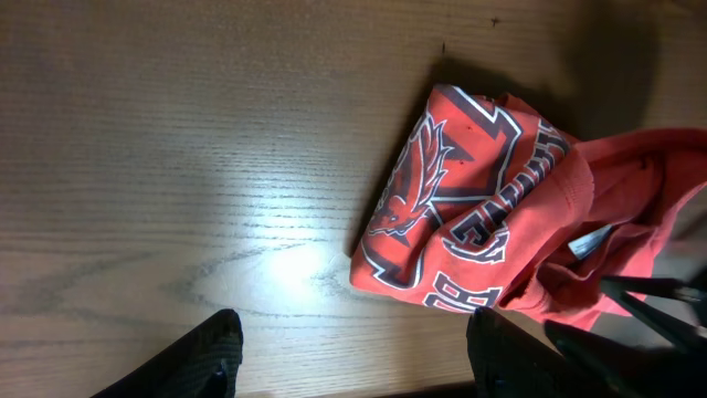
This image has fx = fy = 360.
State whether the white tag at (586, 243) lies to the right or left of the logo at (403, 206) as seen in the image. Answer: Right.
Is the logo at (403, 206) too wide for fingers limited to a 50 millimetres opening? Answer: Nope.
